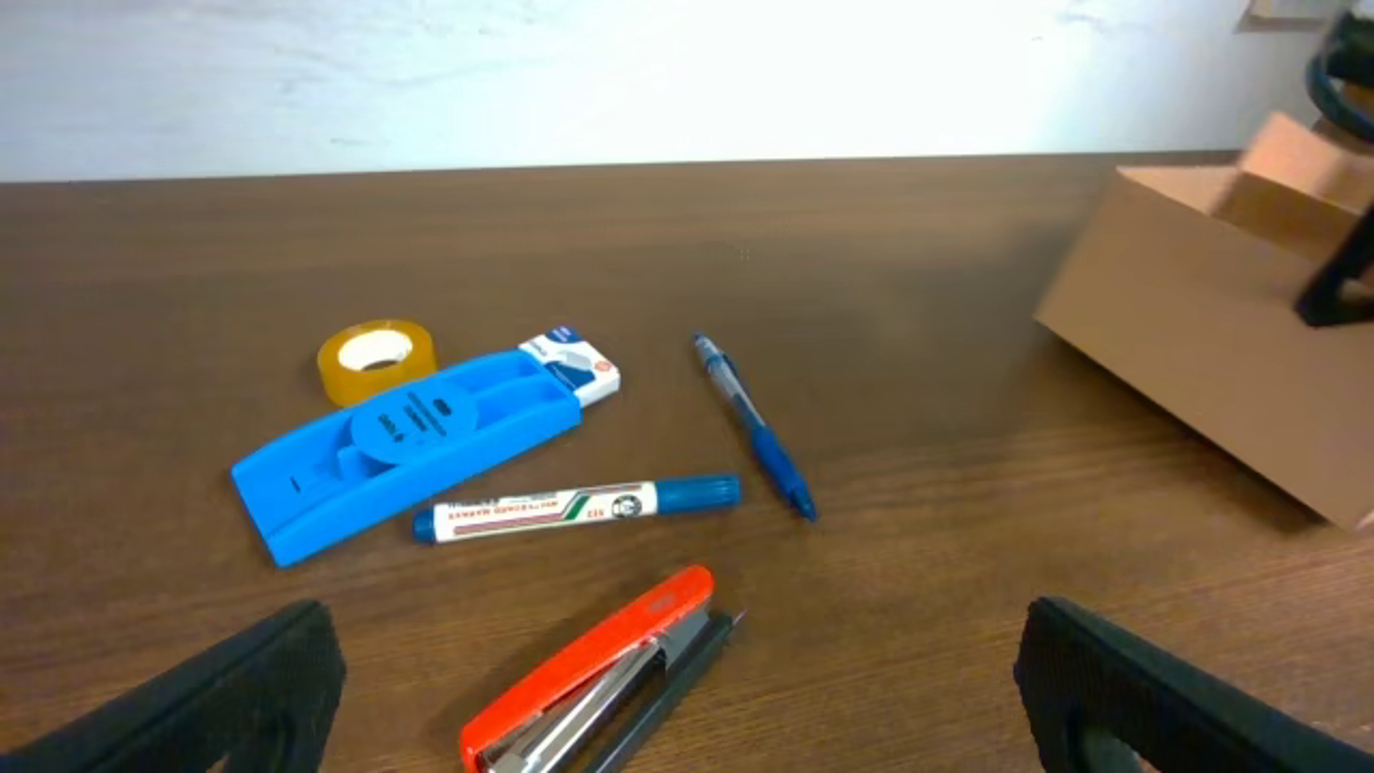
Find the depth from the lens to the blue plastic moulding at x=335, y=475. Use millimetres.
I'd say 289 mm.

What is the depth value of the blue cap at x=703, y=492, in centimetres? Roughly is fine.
It's roughly 31 cm from the lens.

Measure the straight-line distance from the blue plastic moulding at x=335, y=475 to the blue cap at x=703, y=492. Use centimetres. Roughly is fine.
Looks like 16 cm.

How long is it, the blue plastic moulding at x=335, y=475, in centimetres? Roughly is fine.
I'd guess 17 cm.

